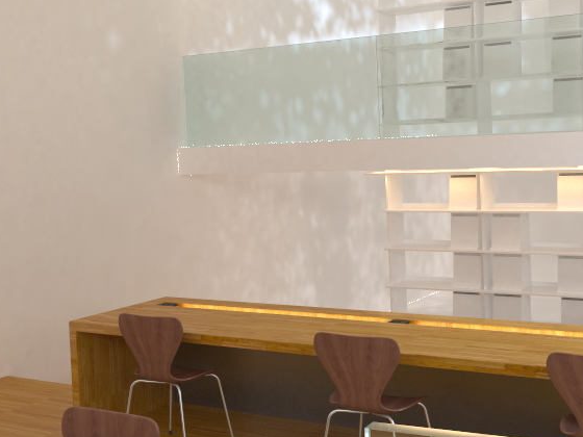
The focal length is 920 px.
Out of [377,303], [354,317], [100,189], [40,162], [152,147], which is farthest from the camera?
[377,303]

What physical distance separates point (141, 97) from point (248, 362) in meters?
2.96

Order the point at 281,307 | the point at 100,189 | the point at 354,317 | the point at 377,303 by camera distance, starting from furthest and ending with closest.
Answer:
the point at 377,303 > the point at 100,189 > the point at 281,307 > the point at 354,317

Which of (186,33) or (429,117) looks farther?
(186,33)

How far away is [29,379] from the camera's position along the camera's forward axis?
6.12 meters

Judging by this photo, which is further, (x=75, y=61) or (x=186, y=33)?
(x=186, y=33)

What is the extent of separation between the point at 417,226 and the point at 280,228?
3142 mm

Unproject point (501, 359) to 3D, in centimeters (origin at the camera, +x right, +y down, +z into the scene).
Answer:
(81, 54, 358)

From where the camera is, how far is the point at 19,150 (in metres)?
6.29

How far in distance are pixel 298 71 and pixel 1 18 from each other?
2219mm

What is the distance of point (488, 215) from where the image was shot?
7.69 meters

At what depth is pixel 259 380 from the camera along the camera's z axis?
5.08 m

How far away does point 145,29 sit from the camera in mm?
7321

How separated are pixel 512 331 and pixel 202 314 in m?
1.59

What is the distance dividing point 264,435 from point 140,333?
0.87 meters

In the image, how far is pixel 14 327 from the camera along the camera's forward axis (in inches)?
248

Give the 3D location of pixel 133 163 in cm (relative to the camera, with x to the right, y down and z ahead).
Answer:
(-123, -43, 724)

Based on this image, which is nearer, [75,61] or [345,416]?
[345,416]

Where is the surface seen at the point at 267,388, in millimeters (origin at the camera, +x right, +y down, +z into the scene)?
(-131, 917, 5057)

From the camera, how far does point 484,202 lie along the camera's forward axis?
7.61 m

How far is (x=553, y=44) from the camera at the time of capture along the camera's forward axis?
6014 mm

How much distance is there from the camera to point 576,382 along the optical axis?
325 cm

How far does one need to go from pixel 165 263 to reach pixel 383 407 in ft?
13.5
